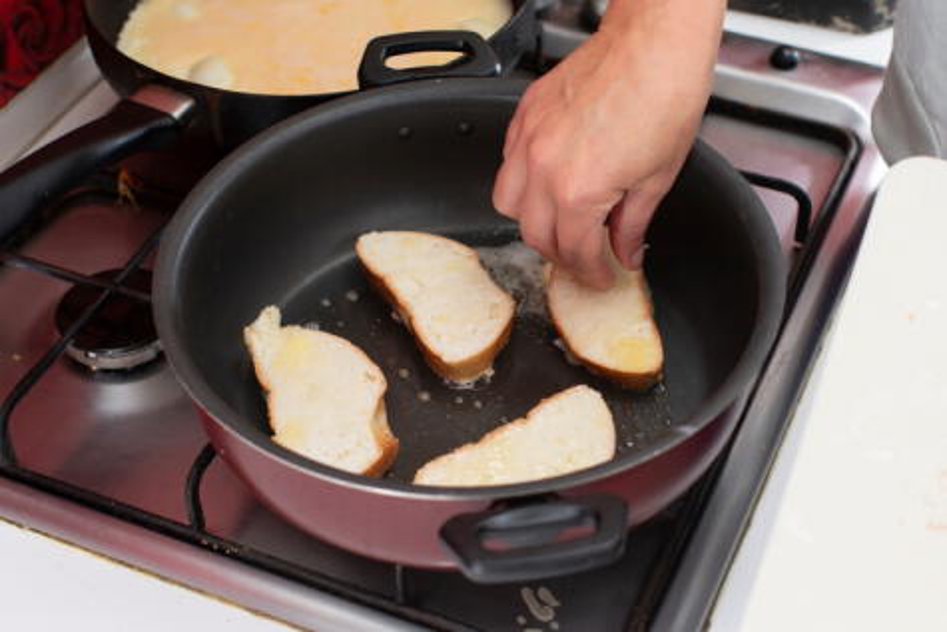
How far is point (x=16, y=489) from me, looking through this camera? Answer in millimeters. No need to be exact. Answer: 774
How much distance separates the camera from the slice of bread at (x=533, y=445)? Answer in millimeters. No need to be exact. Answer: 785
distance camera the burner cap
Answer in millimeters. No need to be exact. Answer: 858
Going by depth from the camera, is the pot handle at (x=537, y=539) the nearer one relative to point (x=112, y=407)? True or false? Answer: True
